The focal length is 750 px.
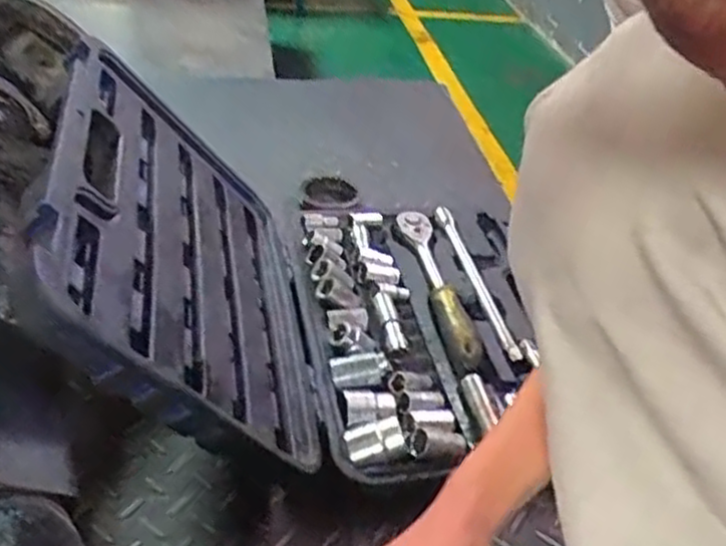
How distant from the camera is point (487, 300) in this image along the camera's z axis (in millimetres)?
773

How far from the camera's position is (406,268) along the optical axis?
2.589 ft

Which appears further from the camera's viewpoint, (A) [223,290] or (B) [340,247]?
(B) [340,247]

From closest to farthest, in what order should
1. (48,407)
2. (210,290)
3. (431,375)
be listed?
(48,407)
(210,290)
(431,375)

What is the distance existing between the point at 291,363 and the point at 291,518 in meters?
0.132

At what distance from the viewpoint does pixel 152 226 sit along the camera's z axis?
1.943ft

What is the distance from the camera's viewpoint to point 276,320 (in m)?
0.699

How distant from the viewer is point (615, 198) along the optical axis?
9.06 inches

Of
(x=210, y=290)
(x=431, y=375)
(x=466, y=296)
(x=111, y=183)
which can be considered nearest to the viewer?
(x=111, y=183)

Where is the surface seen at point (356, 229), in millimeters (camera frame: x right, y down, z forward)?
(-7, -49, 833)

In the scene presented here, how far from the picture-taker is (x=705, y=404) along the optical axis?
0.853ft

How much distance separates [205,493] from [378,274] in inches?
11.36

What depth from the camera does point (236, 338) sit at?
0.610 meters

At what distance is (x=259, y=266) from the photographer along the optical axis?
29.45 inches

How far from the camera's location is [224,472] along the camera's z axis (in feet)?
1.974

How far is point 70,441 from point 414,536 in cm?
21.0

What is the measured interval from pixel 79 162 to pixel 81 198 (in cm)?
3.9

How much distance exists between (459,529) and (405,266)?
398mm

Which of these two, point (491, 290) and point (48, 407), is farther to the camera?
point (491, 290)

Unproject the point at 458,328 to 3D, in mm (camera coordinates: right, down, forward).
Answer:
(91, 53, 706)

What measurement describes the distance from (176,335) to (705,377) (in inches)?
14.65

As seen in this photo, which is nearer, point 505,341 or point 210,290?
point 210,290

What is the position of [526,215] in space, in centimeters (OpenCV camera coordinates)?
(6.0, -2.1, 27.3)
